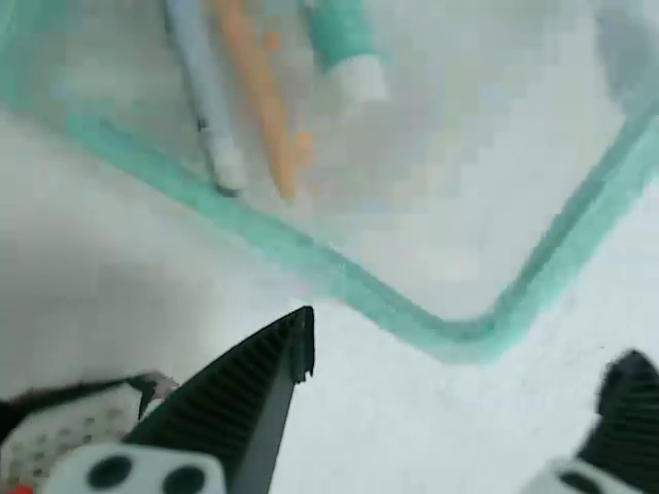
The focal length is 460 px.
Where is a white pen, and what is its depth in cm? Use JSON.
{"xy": [191, 33], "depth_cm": 18.0}
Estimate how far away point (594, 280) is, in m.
0.225
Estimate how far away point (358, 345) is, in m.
0.217
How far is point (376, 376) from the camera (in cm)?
22.1
